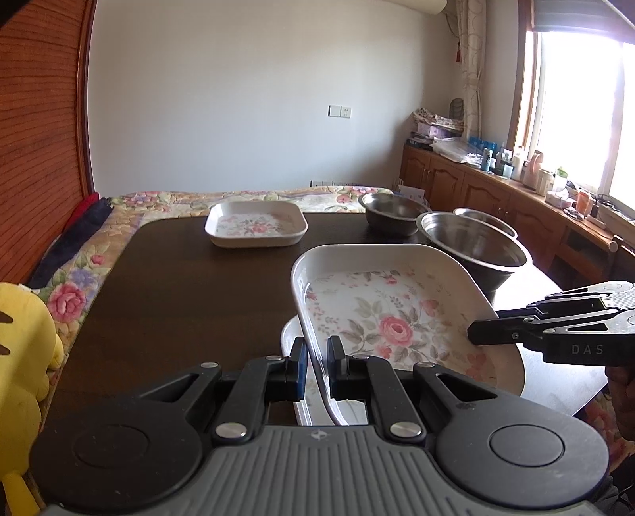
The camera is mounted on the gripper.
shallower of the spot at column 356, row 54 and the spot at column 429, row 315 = the spot at column 429, row 315
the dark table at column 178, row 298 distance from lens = 29 cm
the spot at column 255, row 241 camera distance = 38 cm
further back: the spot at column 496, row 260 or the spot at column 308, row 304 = the spot at column 496, row 260
